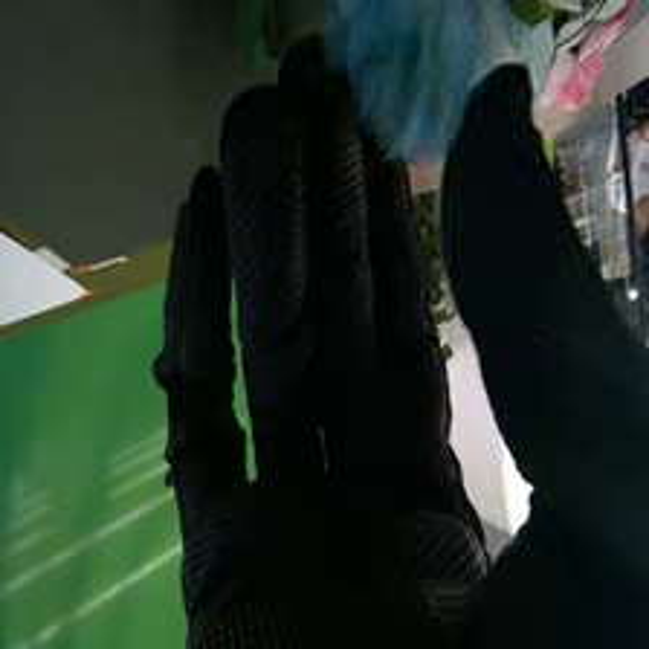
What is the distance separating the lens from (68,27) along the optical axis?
0.10 m
